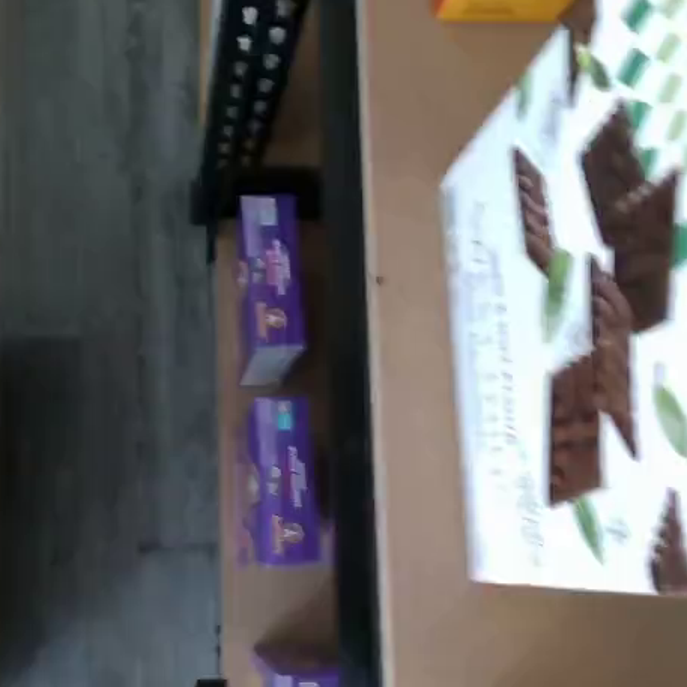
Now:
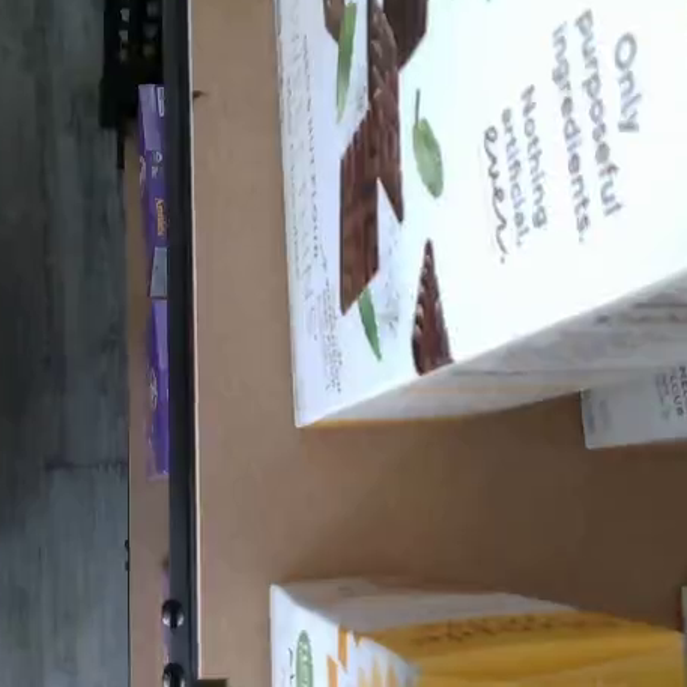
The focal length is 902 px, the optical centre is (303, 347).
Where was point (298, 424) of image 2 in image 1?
[475, 578]
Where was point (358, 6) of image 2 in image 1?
[575, 258]
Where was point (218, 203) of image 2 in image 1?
[399, 376]
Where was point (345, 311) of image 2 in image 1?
[552, 506]
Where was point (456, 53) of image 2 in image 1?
out of view
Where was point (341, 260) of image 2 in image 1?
[550, 461]
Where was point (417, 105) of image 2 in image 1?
[657, 374]
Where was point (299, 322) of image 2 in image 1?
[483, 490]
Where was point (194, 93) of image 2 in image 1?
[376, 279]
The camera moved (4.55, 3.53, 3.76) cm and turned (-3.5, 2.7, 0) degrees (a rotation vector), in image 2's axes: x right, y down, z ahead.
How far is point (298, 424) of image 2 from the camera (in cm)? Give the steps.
In image 1: (475, 578)
Lens distortion: small
Without the rotation = (475, 578) rotated by (3.5, -2.7, 0) degrees = (429, 519)
Shift in x = 429 - 298 = 131 px
Pixels from centre = 429 - 303 = 126 px
Depth = (focal length * move right - pixels from centre * move ahead) / shift = (902 * 4.55 - 126 * 3.76) / 131 = (4104.1 - 473.76) / 131 = 3630.34 / 131 = 27.7 cm
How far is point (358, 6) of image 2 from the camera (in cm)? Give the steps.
In image 1: (575, 258)
Lens distortion: small
Without the rotation = (575, 258) rotated by (3.5, -2.7, 0) degrees = (531, 203)
Shift in y = 203 - 6 = 197 px
Pixels from centre = 203 - 347 = -144 px
Depth = (focal length * move down - pixels from centre * move ahead) / shift = (902 * 3.53 - (-144) * 3.76) / 197 = (3184.06 - (-541.44)) / 197 = 3725.5 / 197 = 18.9 cm
